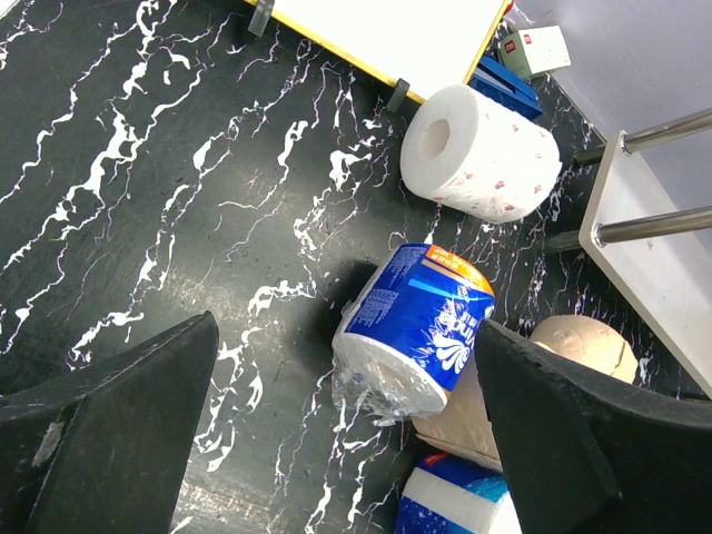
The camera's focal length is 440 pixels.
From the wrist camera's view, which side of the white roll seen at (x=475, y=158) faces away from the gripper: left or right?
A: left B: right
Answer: B
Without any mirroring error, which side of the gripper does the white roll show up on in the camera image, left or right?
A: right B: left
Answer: A
